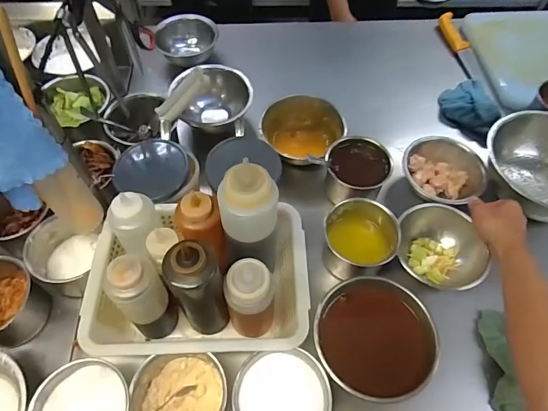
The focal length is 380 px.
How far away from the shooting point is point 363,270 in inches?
24.88

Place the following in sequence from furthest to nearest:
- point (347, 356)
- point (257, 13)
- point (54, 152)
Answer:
1. point (257, 13)
2. point (347, 356)
3. point (54, 152)

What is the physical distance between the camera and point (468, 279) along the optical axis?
63.8cm

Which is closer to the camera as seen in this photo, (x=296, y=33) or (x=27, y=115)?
(x=27, y=115)

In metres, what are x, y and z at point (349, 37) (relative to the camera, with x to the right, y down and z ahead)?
(0.220, -0.487, 1.114)

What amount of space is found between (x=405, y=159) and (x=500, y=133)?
0.177 m

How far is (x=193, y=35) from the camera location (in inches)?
37.07

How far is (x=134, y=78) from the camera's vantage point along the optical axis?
917 millimetres

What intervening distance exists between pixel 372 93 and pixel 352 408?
0.828 m

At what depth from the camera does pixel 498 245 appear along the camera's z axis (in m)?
0.523

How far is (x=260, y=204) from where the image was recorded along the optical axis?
1.529ft

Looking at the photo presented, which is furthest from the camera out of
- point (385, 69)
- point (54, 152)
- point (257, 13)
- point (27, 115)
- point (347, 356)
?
point (257, 13)

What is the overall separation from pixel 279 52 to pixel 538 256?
85.5cm

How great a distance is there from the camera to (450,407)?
581 mm

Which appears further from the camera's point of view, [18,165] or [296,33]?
[296,33]

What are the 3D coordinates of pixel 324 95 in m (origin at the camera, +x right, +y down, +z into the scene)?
(0.149, -0.327, 1.141)

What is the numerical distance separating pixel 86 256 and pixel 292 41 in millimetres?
849

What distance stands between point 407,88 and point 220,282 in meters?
0.804

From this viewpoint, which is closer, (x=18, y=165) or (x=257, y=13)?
(x=18, y=165)

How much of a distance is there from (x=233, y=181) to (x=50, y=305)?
15.95 inches

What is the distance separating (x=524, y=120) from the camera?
716 mm

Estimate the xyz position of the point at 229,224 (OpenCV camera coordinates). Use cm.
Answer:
(-5.7, 2.4, 49.2)

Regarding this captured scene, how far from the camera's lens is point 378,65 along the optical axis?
1.088 meters
